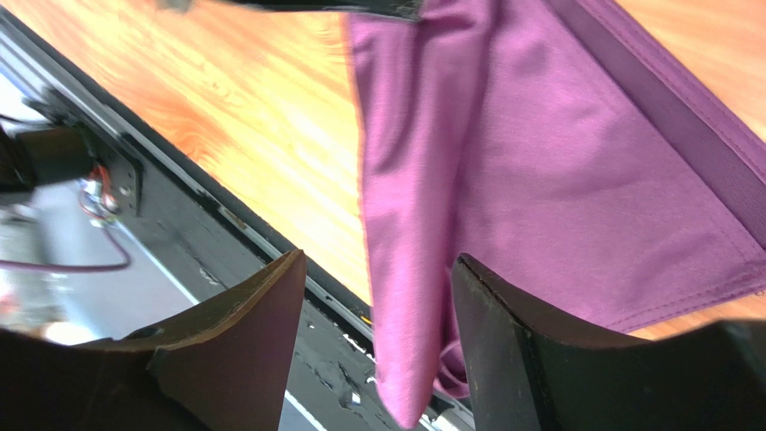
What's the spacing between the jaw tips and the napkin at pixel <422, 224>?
Something like 0.057 metres.
